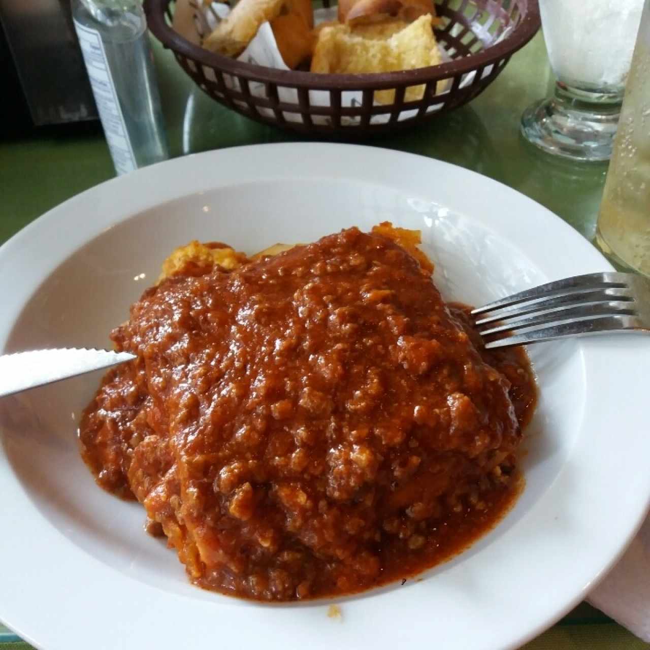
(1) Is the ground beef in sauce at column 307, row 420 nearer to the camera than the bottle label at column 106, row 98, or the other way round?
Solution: the ground beef in sauce
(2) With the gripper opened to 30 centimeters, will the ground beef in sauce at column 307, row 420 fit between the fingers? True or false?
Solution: true
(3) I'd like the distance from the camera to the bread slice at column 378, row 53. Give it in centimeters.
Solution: The camera is 54.3 centimeters from the bread slice at column 378, row 53.
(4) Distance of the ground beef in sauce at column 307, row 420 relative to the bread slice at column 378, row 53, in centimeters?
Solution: 24.8 centimeters or so.
